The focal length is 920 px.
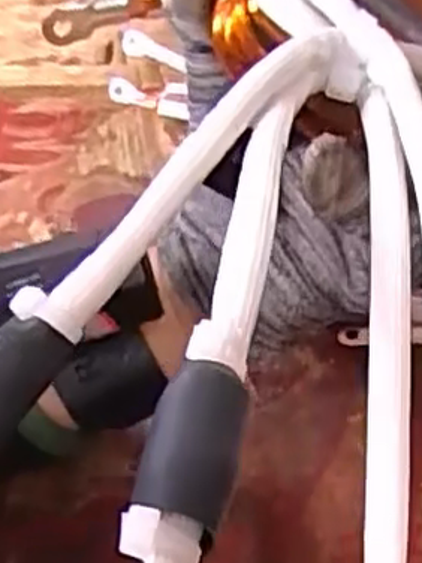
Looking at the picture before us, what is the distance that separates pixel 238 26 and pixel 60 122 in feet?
0.916

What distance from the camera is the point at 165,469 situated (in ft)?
0.461

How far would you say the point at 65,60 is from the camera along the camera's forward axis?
58.3 centimetres

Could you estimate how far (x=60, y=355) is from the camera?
0.589ft

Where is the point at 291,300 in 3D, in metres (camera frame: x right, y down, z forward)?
(0.027, 0.007, 0.307)

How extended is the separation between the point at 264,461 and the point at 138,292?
0.106 metres

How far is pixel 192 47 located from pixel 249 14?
0.050m

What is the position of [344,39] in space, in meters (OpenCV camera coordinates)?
(0.034, -0.060, 0.237)

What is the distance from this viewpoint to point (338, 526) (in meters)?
0.334

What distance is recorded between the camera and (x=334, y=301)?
30.3 centimetres

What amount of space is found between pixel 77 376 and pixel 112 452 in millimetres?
55

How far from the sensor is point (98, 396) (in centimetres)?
32.2

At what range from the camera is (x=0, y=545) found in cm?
32.5

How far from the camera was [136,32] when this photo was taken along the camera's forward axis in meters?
0.554

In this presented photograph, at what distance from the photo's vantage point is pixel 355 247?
291 mm

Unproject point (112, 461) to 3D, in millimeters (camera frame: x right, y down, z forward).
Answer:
(-38, 70, 352)
